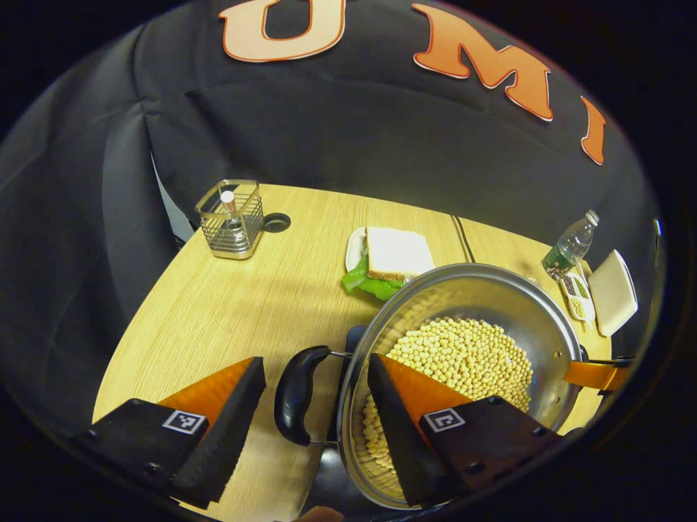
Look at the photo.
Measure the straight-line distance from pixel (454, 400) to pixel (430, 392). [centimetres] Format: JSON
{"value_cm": 1.4}
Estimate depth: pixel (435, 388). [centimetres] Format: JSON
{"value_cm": 9.7}
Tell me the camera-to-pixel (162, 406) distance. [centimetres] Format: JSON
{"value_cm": 5.4}
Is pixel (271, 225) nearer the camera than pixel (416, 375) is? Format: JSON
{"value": false}
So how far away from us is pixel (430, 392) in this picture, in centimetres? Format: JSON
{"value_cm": 9.3}
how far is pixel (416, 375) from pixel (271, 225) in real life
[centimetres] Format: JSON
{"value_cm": 36.5}
